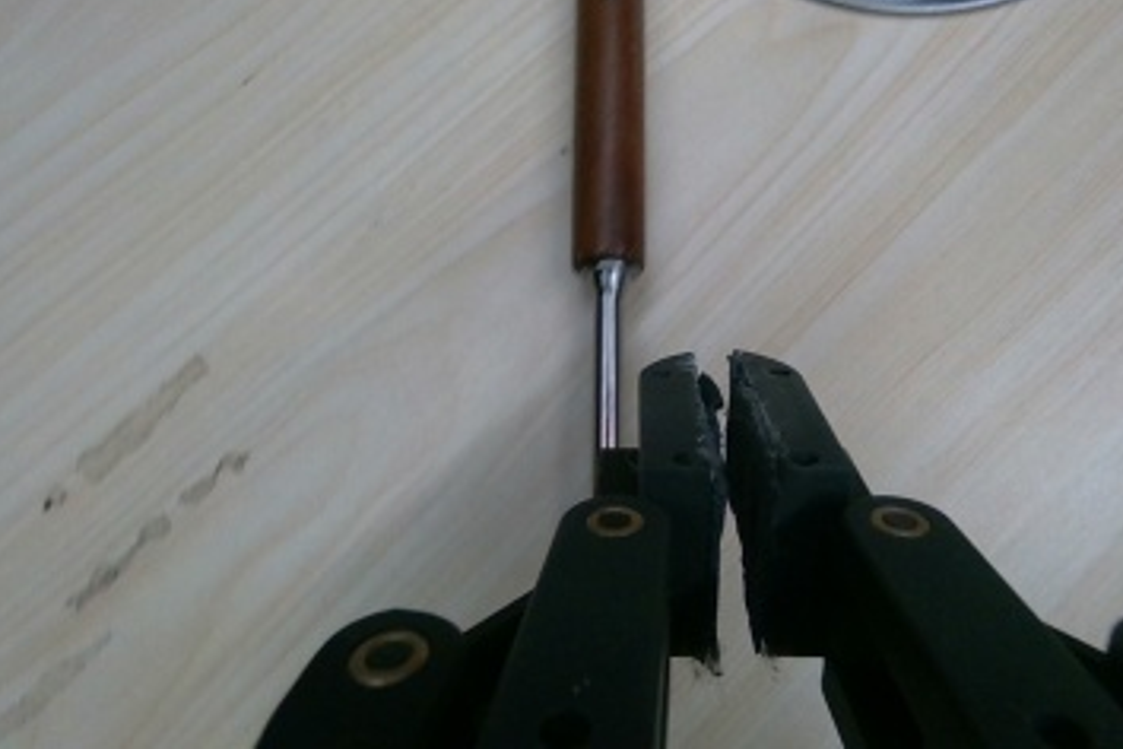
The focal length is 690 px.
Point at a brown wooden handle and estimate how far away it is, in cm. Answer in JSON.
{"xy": [610, 87], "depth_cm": 16.7}
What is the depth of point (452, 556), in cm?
15.8
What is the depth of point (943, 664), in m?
0.052
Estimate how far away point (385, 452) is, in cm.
16.4
